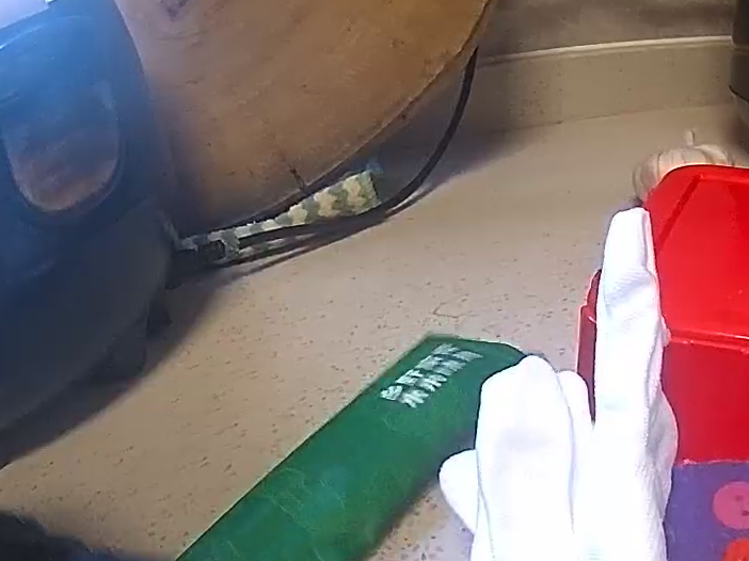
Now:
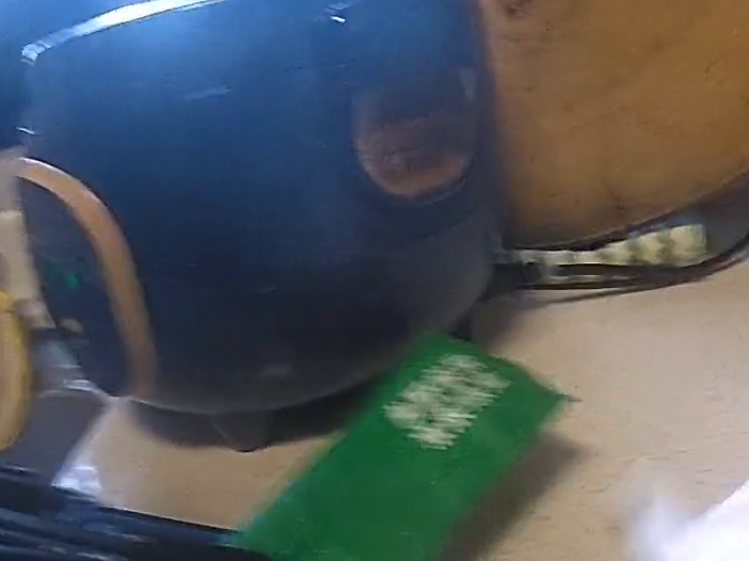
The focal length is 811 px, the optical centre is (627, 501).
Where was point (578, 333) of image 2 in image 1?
[269, 297]
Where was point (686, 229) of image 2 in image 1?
[355, 178]
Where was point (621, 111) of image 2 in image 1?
[279, 82]
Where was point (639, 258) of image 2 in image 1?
[316, 214]
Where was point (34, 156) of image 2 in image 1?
out of view
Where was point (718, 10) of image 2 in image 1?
out of view
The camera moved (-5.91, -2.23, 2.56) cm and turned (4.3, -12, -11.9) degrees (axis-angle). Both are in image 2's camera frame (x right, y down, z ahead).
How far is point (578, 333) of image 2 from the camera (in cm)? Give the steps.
Same point in image 1: (269, 297)
Lens distortion: too large to triangulate
Estimated depth ≈ 40.2 cm
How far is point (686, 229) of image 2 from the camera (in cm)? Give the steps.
Same point in image 1: (355, 178)
Lens distortion: too large to triangulate
Estimated depth ≈ 42.9 cm
